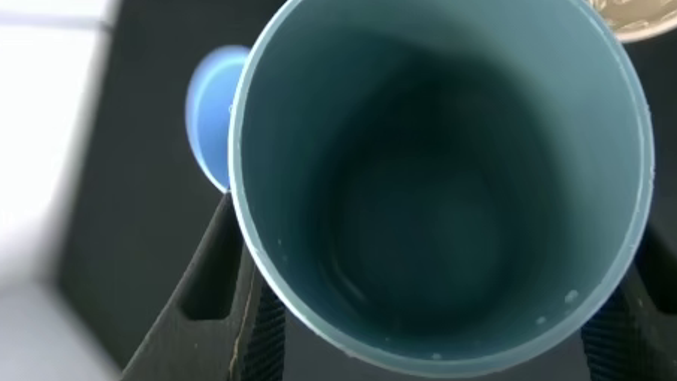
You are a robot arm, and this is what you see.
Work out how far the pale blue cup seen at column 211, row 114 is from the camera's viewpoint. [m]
0.275 m
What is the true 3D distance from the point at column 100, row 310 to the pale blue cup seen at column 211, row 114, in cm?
44.1 cm
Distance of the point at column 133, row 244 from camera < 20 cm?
No
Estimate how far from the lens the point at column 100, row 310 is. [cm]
60.9 cm
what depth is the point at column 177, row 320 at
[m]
0.082 m
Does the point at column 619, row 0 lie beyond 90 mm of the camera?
Yes
